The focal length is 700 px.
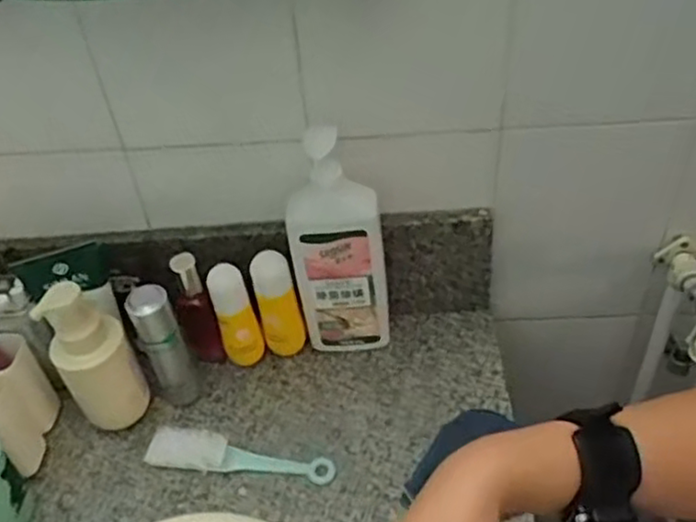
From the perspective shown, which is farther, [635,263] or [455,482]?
[635,263]

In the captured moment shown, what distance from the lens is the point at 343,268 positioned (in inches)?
28.82

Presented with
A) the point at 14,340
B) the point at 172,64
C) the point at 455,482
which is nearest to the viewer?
the point at 455,482

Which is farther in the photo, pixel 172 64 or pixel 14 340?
pixel 14 340

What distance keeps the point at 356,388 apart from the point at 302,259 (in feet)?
0.542

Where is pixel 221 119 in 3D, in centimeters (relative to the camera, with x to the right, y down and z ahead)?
(-12.8, -14.2, 70.2)

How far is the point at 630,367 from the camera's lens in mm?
901

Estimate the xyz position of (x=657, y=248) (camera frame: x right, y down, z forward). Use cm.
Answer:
(35.2, -1.5, 80.5)

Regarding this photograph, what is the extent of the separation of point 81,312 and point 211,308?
14.4cm

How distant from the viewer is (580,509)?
1.304ft

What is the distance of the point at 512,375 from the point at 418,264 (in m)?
0.228

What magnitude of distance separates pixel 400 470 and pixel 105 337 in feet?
1.066

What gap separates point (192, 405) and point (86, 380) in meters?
0.125

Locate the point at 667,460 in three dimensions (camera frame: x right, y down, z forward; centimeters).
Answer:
(17.9, 11.2, 40.0)

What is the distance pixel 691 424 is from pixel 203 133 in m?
0.509

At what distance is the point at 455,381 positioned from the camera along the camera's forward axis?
2.579 feet

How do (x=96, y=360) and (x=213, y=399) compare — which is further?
(x=213, y=399)

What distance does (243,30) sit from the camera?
0.642 metres

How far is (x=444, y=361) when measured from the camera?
804 mm

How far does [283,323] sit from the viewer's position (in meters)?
0.797

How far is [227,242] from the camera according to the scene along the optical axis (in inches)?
30.80

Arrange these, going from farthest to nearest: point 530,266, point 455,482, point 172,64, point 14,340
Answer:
point 530,266, point 14,340, point 172,64, point 455,482

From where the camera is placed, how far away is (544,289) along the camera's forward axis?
84.8cm
